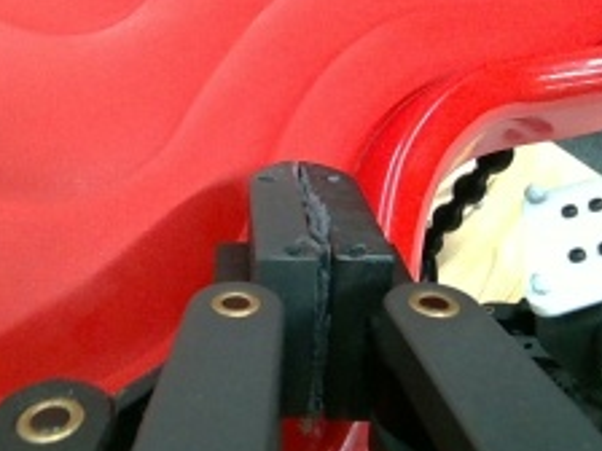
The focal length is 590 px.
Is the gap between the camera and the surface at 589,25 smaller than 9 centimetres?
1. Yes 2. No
2
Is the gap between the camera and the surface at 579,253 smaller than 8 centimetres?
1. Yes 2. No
2
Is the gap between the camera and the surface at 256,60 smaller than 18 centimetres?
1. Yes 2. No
1
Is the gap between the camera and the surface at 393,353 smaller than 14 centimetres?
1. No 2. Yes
2
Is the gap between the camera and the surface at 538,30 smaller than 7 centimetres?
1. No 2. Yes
1
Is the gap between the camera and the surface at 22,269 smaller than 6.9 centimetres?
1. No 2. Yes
1
